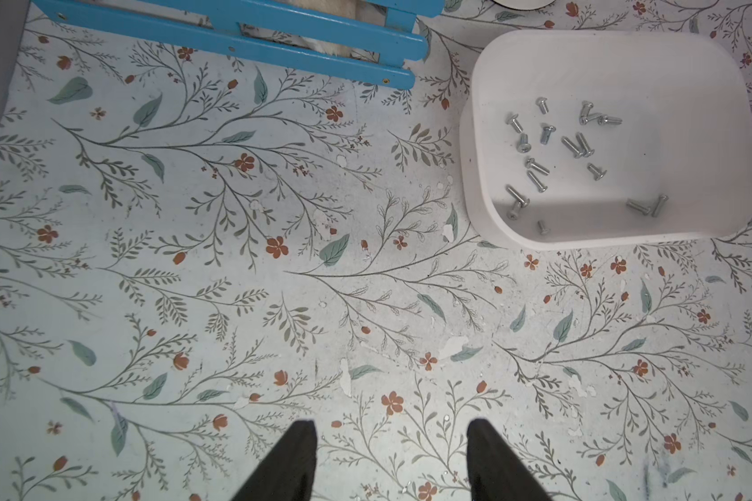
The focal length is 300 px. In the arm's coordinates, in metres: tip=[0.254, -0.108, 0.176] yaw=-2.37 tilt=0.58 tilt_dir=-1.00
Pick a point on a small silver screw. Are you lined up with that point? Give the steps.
Small silver screw: pixel (531, 164)
Spot straight below the gripper: (374, 347)
Offset right in the picture ≈ 0.152 m
Offset up in the picture ≈ 0.159 m
Picture right, in the arm's axes = (cos(yaw), sin(yaw)) = (cos(-2.37), sin(-2.37)) = (-0.717, -0.697)
Picture up, in the arm's axes = (-sin(yaw), cos(yaw)) = (0.697, -0.717)
Move = offset right × picture right + offset up × picture up = 0.152 × (-0.717, -0.697) + 0.159 × (0.697, -0.717) = (0.002, -0.220) m
Target = tip + move = (0.254, -0.108) + (0.002, -0.220) = (0.256, -0.328) m
Length of the move = √(0.002² + (-0.220)²) = 0.220 m
Lined up (within 0.02 m)? 0.220 ≥ 0.02, so no
